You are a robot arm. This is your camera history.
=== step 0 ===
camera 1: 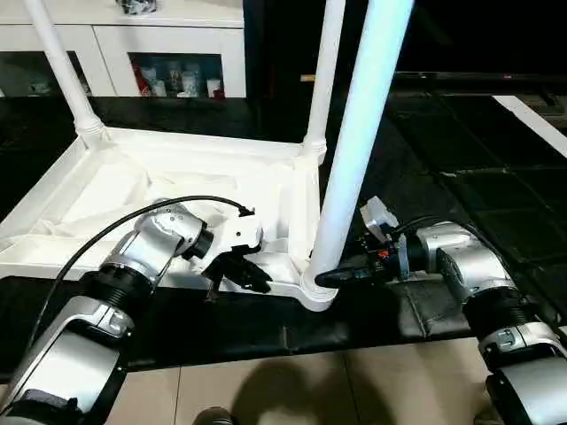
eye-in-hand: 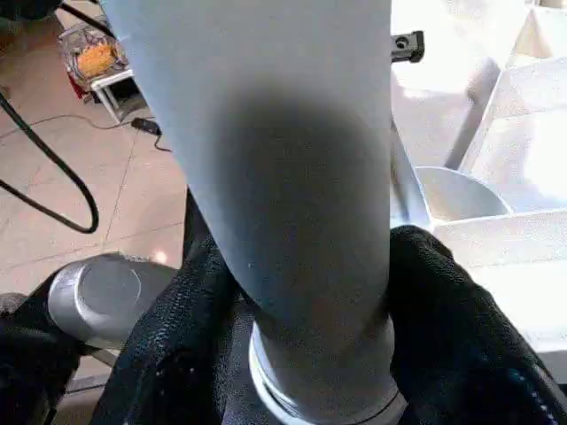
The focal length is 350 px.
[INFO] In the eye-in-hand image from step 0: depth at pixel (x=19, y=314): 32 cm.
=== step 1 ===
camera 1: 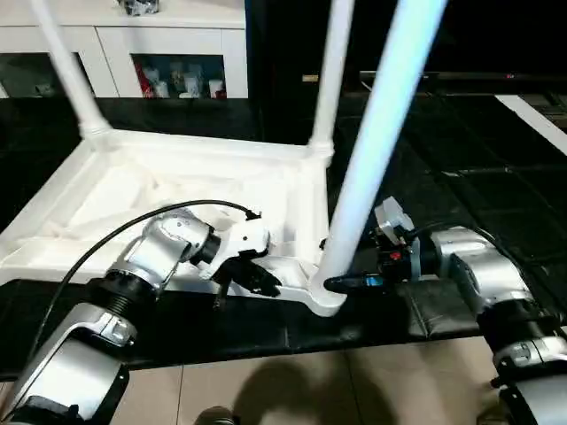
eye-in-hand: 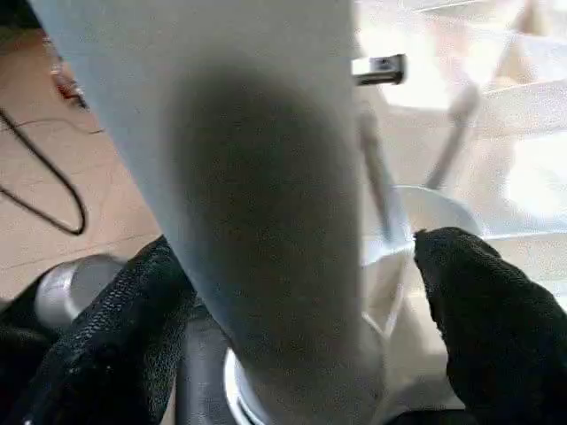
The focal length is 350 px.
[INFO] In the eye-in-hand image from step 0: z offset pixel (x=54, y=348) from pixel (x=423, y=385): 24 cm.
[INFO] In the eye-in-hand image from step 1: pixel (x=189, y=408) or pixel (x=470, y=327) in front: Pixel (x=470, y=327).
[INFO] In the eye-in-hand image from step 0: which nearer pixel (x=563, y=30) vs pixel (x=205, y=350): Pixel (x=205, y=350).
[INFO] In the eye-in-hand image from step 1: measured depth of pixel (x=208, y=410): 18 cm.
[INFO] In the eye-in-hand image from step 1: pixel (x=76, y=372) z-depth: 6 cm.
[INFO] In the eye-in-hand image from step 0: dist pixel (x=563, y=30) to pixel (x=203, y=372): 40 cm.
